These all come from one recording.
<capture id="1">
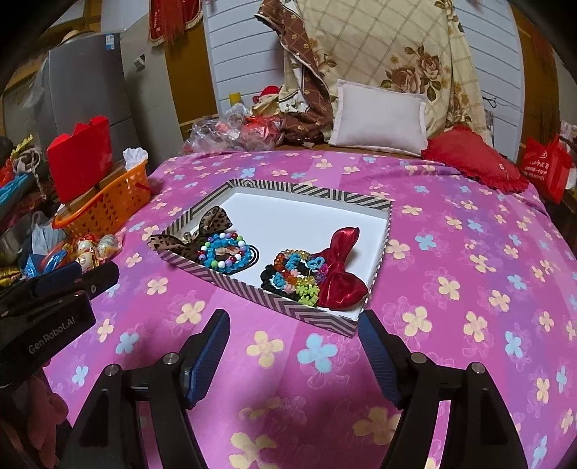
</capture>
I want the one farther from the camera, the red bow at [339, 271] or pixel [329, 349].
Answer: The red bow at [339, 271].
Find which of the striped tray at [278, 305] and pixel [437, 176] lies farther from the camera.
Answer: Pixel [437, 176].
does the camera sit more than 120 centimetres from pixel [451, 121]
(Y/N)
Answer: N.
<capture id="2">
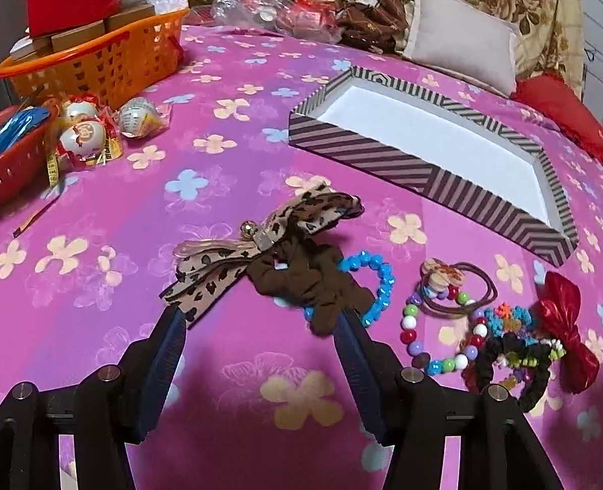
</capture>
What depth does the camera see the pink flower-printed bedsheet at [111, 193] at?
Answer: 24.3 centimetres.
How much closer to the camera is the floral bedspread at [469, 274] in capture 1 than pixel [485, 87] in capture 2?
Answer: 52.3 centimetres.
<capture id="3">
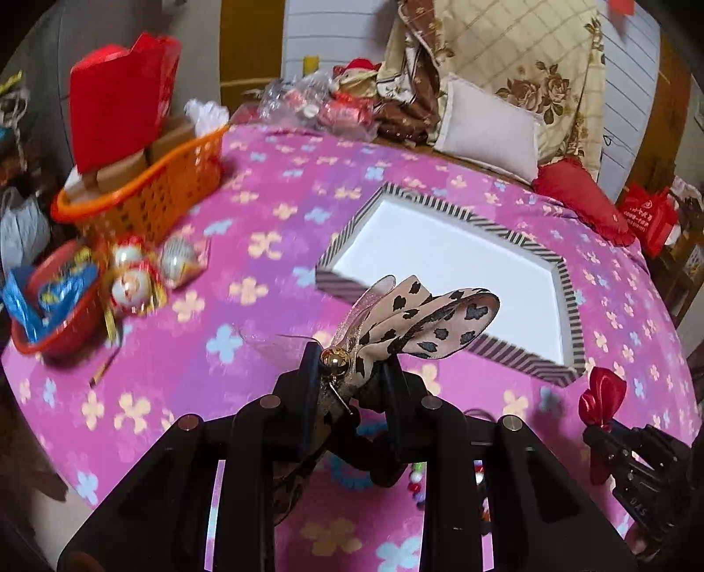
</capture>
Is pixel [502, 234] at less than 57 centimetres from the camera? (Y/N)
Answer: Y.
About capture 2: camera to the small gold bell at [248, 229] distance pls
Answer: 20.3 centimetres.
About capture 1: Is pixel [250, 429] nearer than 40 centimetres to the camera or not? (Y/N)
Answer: Y.
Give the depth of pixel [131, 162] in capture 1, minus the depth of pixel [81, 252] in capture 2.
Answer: 24.8 centimetres.
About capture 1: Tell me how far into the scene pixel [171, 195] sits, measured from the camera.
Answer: 53.9 centimetres.
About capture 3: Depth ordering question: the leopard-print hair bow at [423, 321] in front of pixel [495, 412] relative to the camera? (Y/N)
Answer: Y.
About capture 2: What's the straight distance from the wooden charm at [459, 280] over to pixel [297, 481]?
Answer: 16.9 centimetres.
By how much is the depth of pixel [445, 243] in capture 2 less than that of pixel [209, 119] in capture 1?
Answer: 59.6 centimetres.
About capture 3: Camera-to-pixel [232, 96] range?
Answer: 98.2 centimetres.
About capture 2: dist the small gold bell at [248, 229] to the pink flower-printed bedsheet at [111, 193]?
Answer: 14.7 centimetres.
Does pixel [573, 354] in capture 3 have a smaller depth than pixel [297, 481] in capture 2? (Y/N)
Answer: N.
